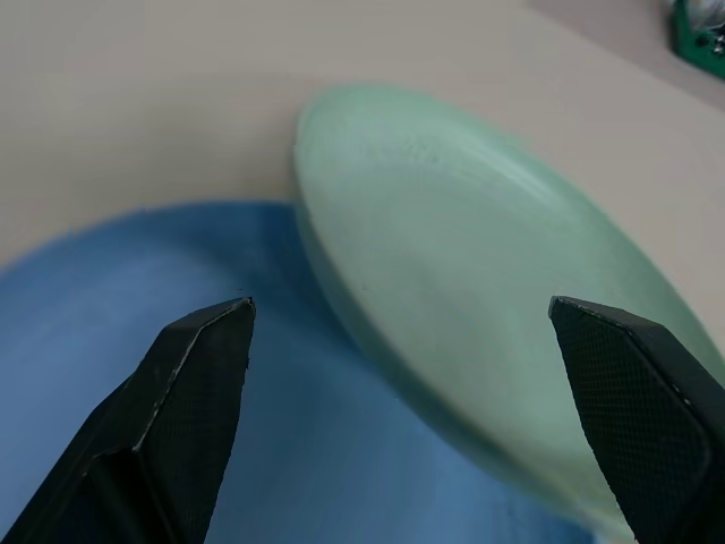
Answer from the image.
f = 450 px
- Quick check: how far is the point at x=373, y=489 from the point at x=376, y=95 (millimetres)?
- 159 mm
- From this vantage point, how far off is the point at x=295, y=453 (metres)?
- 0.129 m
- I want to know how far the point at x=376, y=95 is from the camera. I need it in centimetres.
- 19.9 cm
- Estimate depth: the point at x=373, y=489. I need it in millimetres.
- 132 mm
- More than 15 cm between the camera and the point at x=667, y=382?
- no
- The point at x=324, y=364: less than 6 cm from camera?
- no
